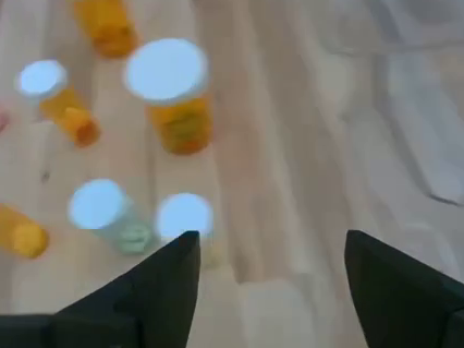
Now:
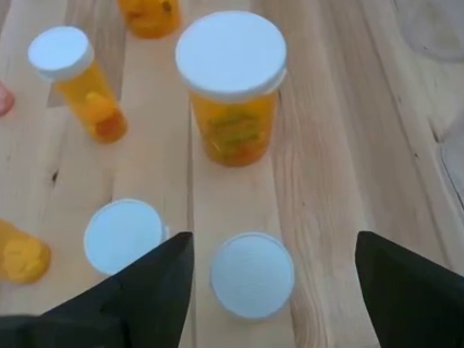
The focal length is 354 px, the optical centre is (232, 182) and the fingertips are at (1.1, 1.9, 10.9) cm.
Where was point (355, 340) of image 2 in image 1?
[282, 272]
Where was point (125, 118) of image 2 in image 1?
[99, 124]
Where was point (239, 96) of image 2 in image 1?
[179, 100]
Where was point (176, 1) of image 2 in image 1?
[132, 26]
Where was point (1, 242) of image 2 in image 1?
[12, 225]
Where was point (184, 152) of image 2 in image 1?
[145, 147]
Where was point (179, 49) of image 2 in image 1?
[129, 71]
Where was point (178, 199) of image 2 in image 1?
[143, 184]
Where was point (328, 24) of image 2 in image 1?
[257, 33]
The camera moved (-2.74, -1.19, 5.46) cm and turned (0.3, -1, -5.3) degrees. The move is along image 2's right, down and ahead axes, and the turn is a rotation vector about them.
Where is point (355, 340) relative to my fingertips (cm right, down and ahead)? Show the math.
Same point in image 1: (282, 272)
Lens distortion: small
Without the rotation = (282, 272) rotated by (-0.3, 1, 5.3) degrees = (280, 279)
Shift in x = 280 - 355 = -75 px
Pixels from centre = 280 - 232 = 48 px
Depth = (focal length * move right - pixels from centre * move ahead) / shift = (354 * (-2.74) - 48 * 5.46) / (-75) = (-969.96 - 262.08) / (-75) = -1232.04 / (-75) = 16.4 cm
Right of the camera = (x - centre x) * depth / focal length = (355 - 232) * 16.4 / 354 = 5.7 cm
Down from the camera = (y - centre y) * depth / focal length = (340 - 182) * 16.4 / 354 = 7.3 cm
From the fingertips = (right, down, depth) - fingertips = (5.7, 7.3, 16.4) - (1.1, 1.9, 10.9) = (4.6, 5.4, 5.5) cm
Would closing now pinch that exact spot? no
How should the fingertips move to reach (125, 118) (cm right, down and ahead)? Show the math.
Same point in image 1: (99, 124)
Lens distortion: small, but the shift is too small to rely on once the turn is undone
Depth ~ 21.2 cm
Right of the camera = (x - centre x) * depth / focal length = (125 - 232) * 21.2 / 354 = -6.4 cm
Down from the camera = (y - centre y) * depth / focal length = (118 - 182) * 21.2 / 354 = -3.8 cm
From the fingertips = (right, down, depth) - fingertips = (-6.4, -3.8, 21.2) - (1.1, 1.9, 10.9) = (-7.5, -5.7, 10.3) cm
Would closing now pinch that exact spot? no
